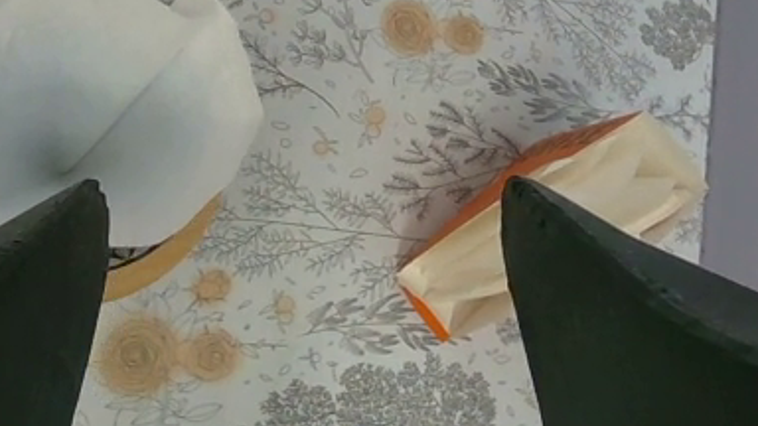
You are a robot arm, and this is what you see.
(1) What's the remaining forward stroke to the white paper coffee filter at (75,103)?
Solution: 10.2 cm
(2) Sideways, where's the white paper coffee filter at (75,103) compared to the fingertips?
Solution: Left by 8.4 cm
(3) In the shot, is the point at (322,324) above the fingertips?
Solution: No
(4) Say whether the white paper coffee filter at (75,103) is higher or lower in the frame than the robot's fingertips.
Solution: Higher
